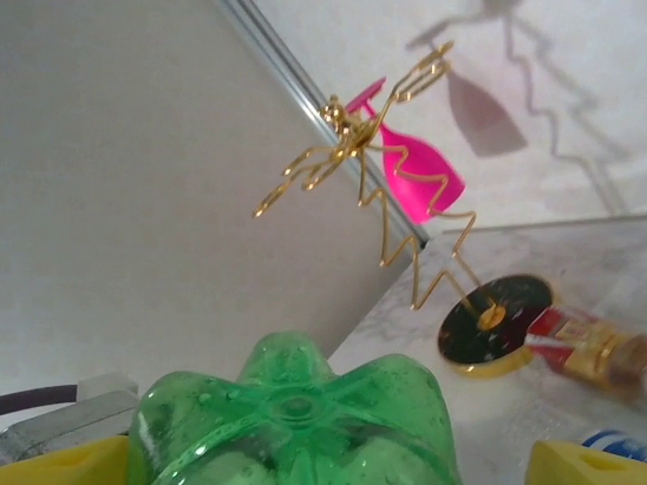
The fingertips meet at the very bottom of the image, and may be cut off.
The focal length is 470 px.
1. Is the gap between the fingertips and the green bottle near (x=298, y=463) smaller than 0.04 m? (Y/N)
Y.
